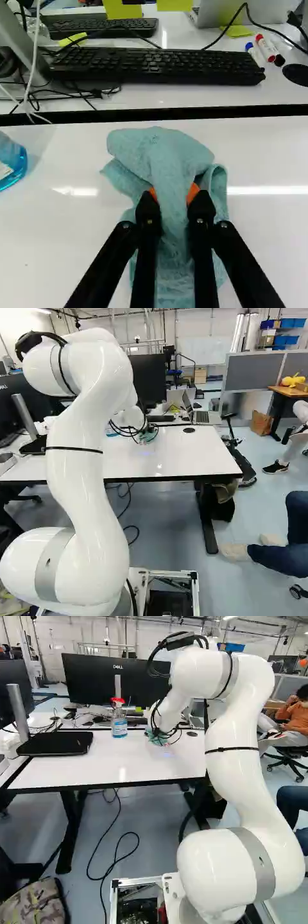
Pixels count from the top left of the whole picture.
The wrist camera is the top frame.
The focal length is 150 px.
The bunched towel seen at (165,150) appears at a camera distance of 13.0 centimeters.
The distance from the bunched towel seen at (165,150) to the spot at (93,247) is 15.2 centimeters.
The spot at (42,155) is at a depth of 27.4 centimeters.
